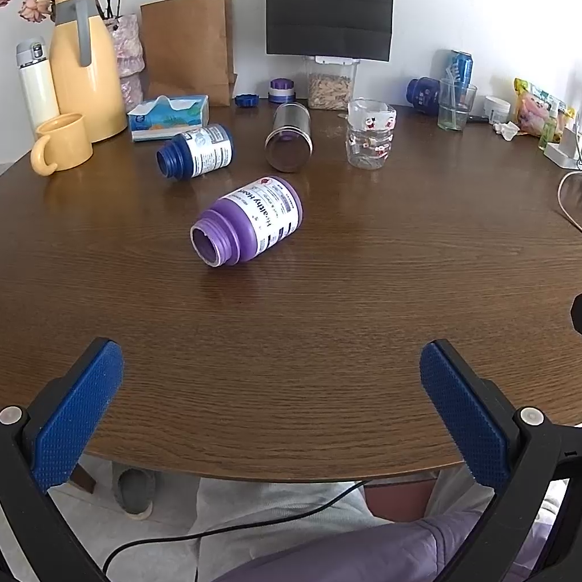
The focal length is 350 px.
Query: Which side edge of the image is the yellow mug not nearer to than the purple bottle @ <249, 220>, right or left?
Result: right
Query: Counting the yellow jug and the blue bottle @ <196, 152>, how many lie further right in the image than the blue bottle @ <196, 152>: one or none?
Result: none
Query: Should a gripper that must stay clear of the yellow mug avoid moving left from the steel cup, as seen by the camera?
Result: yes
Query: If a second camera were placed far out along the first camera's view direction, facing back at it, which object would it see as more distant, the purple bottle @ <249, 220> or the yellow jug?
Result: the purple bottle
Query: If you ran np.fliplr on the photo, which side would the yellow jug appear on, right or left?
Result: right
Query: Would the blue bottle @ <196, 152> have to shift right in the image to move horizontally toward the steel cup?
Result: yes
